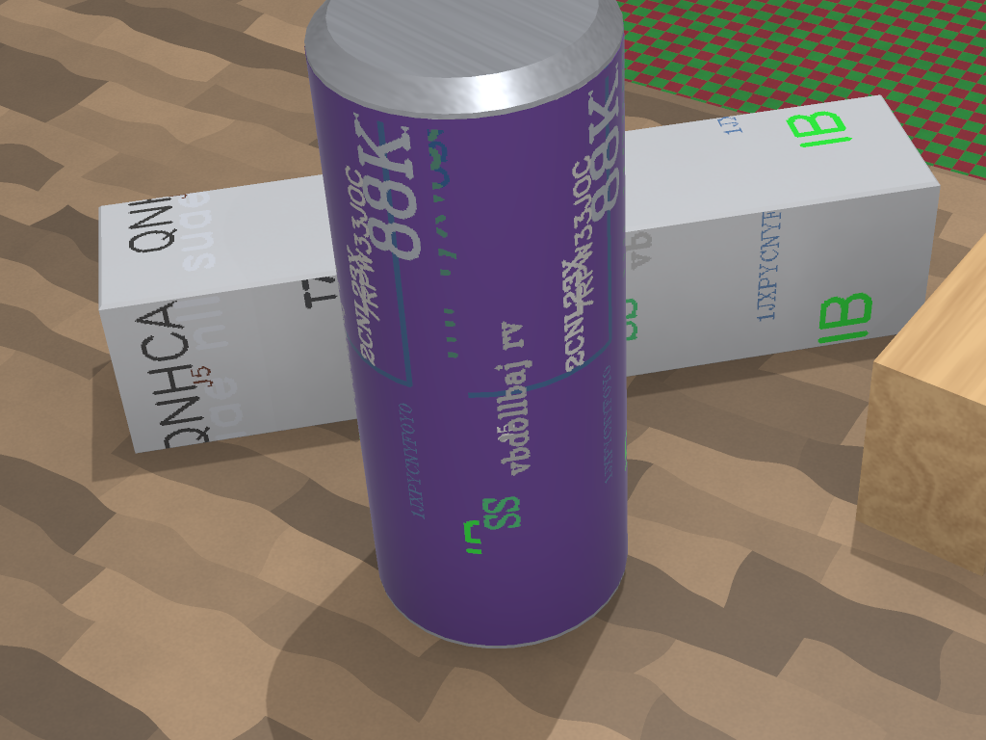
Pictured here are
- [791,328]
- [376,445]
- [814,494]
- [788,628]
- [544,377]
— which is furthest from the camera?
[791,328]

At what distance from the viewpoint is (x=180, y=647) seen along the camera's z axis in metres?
0.363

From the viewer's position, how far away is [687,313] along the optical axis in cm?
41.0

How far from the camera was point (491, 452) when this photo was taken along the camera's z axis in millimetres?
318

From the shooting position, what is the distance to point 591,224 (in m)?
0.296

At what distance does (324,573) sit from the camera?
1.235ft

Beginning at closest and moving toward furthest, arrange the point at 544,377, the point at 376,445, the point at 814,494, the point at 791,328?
the point at 544,377, the point at 376,445, the point at 814,494, the point at 791,328

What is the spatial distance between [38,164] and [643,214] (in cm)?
19.9

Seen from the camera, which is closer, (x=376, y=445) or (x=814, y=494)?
(x=376, y=445)

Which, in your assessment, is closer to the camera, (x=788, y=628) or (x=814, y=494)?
(x=788, y=628)

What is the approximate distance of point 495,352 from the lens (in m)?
0.302

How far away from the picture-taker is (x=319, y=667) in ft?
1.171

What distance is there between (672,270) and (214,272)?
0.103 m

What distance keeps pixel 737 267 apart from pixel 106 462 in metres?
0.153

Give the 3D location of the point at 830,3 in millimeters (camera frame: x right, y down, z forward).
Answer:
(438, -476, 2278)

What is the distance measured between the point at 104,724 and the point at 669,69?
1902 mm

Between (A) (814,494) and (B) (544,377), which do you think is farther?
(A) (814,494)

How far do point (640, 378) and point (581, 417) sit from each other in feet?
0.331

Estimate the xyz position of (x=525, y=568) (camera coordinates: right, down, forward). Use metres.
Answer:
(0.006, 0.038, 0.338)

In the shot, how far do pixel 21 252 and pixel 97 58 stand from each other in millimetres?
101

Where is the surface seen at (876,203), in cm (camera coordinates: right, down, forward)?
(8.7, -3.8, 39.8)

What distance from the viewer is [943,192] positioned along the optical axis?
1.542ft

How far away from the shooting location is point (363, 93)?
276 mm
